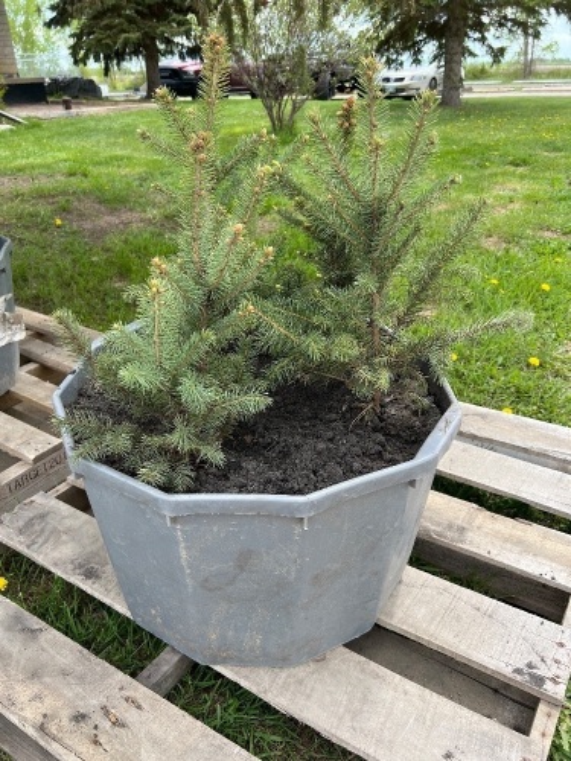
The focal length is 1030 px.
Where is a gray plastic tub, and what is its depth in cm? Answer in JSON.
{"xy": [262, 554], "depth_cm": 132.3}
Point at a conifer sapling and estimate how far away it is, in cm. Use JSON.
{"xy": [185, 308], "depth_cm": 132.0}
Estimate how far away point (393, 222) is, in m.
1.349
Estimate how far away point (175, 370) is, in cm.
129.7
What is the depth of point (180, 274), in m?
1.305
